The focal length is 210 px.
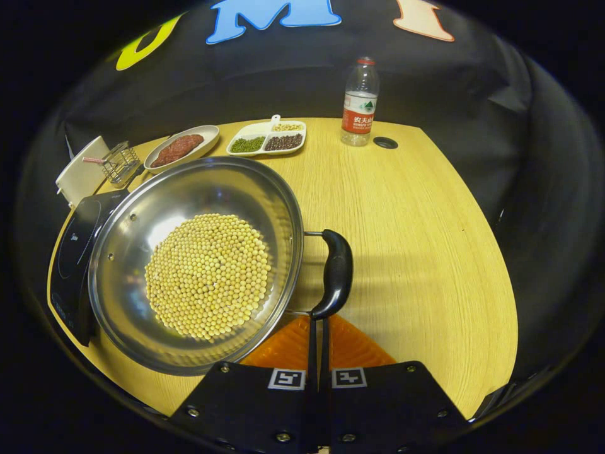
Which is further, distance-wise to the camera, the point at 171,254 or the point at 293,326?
the point at 171,254

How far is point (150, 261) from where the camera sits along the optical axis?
213 mm

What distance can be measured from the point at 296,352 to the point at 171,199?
0.266m

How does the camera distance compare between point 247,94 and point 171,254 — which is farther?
point 247,94

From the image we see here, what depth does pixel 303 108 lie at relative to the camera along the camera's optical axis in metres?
0.453

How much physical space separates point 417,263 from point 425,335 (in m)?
0.093

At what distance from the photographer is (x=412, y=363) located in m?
0.058

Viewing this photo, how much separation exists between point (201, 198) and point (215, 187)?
2.7 cm

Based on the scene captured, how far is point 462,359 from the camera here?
0.118 metres

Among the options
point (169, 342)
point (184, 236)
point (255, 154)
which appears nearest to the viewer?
point (169, 342)

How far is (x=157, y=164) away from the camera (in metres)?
0.355

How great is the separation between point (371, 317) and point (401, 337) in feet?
0.131

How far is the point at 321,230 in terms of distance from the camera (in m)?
0.244

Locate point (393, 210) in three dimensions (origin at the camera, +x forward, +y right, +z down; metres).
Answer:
(0.256, 0.123, -0.026)

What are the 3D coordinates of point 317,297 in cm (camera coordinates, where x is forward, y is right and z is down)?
(19.1, 1.4, 8.0)

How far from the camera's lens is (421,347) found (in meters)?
0.141

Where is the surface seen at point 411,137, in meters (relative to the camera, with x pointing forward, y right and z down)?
(0.394, 0.257, -0.247)

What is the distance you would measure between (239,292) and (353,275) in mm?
120

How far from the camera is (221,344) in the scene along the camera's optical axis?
14.7 cm

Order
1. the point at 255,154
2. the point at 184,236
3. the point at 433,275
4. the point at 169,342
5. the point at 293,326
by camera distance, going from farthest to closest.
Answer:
the point at 255,154 → the point at 184,236 → the point at 433,275 → the point at 169,342 → the point at 293,326

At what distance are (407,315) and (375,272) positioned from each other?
0.064 m

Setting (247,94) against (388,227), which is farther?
(247,94)

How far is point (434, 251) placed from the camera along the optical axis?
209mm
